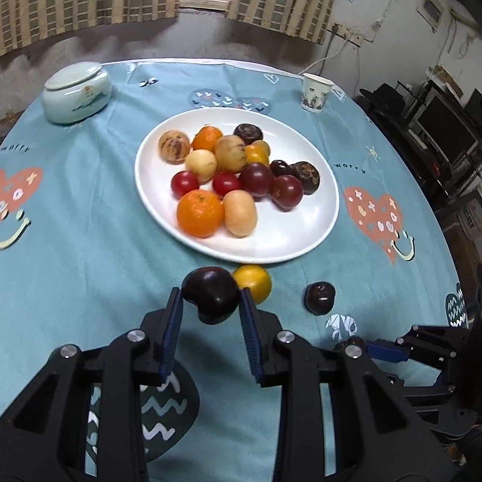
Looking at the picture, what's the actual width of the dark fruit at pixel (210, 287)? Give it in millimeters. 24 millimetres.
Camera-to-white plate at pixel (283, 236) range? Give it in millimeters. 246 millimetres.
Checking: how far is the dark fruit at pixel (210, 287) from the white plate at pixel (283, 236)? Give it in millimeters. 159 millimetres.
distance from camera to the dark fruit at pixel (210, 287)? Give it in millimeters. 112 millimetres.
